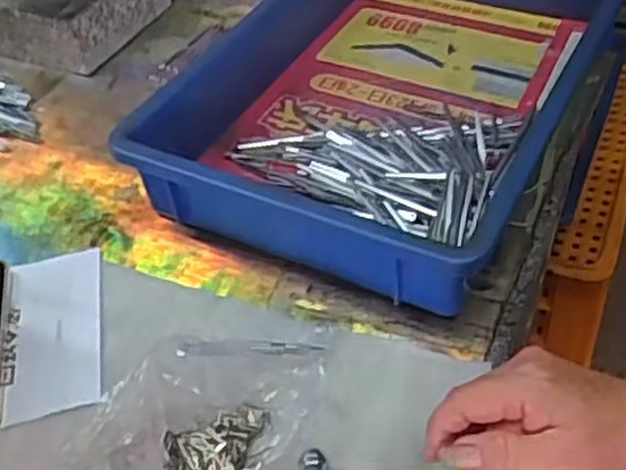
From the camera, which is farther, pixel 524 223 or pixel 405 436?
pixel 524 223

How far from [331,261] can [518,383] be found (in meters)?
0.197

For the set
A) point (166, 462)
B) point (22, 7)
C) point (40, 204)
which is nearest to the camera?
point (166, 462)

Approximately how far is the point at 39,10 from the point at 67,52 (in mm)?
46

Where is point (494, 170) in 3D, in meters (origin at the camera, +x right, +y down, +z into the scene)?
(0.132, -0.046, 0.574)

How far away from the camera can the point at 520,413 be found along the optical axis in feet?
1.234

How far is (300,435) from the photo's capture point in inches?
18.59

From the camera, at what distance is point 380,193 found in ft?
1.867

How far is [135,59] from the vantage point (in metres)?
0.782

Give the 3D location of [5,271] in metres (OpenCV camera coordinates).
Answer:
(-0.223, 0.027, 0.584)

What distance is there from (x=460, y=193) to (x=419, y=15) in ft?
0.912

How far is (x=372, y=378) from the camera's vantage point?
19.69 inches

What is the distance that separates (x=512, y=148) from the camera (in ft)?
1.949

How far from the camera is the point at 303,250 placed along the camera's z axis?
554mm

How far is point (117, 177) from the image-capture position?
2.115 ft

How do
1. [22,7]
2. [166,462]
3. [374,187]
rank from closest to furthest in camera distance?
[166,462], [374,187], [22,7]

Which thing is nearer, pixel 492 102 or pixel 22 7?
pixel 492 102

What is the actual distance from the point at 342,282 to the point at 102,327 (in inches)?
6.49

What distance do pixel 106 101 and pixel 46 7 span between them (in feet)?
0.368

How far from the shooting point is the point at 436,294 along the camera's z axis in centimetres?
51.7

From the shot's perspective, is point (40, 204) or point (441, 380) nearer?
point (441, 380)

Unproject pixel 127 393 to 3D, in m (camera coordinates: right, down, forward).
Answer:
(-0.107, 0.091, 0.466)

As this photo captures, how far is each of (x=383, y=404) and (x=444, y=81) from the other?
32.3 cm
